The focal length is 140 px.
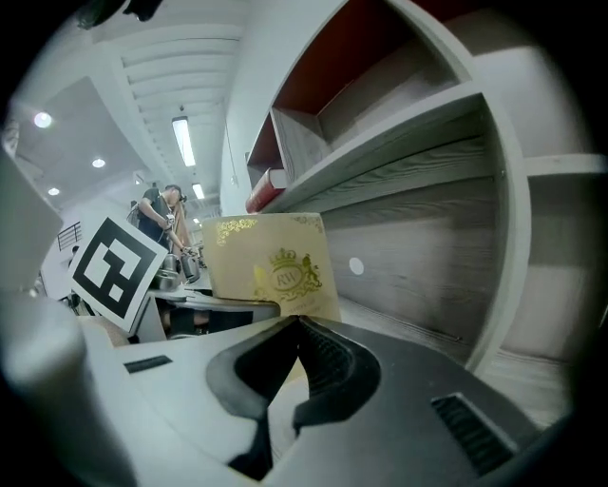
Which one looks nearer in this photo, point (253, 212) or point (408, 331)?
point (408, 331)

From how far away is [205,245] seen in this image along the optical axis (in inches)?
5.24

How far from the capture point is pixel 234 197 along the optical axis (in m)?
1.675

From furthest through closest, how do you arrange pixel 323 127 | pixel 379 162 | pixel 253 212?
pixel 253 212
pixel 323 127
pixel 379 162

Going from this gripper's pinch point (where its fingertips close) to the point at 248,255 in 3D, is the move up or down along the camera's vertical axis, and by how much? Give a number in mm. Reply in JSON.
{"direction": "up", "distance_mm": 41}

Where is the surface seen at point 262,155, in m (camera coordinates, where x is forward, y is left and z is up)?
(0.457, 0.148, 0.316)

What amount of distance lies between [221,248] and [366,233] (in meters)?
0.294

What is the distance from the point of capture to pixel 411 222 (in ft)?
0.728

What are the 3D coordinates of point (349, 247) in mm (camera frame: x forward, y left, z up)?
(376, -122, -11)

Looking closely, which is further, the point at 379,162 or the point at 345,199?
the point at 345,199

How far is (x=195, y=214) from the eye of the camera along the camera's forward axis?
129.04 inches

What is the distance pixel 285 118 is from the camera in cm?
26.6

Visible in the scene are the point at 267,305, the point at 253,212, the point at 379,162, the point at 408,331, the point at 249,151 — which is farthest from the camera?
the point at 249,151

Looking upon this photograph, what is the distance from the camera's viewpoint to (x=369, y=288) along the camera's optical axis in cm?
35.0

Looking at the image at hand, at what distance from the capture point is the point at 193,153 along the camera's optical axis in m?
1.663

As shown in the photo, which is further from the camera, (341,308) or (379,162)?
(341,308)

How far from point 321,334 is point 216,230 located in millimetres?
135

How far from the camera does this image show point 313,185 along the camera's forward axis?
285 millimetres

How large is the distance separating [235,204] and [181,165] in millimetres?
1867

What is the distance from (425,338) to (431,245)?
0.183m

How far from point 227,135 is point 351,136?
5.893 feet

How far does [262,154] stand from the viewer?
17.78 inches

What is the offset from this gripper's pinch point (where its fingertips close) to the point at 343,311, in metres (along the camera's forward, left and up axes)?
(0.265, -0.117, -0.136)

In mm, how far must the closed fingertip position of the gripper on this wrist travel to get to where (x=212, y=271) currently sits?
93

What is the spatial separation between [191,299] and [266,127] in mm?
422

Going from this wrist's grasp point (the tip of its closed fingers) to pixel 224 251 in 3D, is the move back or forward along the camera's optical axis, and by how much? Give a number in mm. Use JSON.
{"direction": "forward", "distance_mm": 28}

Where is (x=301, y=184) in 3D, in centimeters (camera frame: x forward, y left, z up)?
(24.8, 0.4, 10.8)
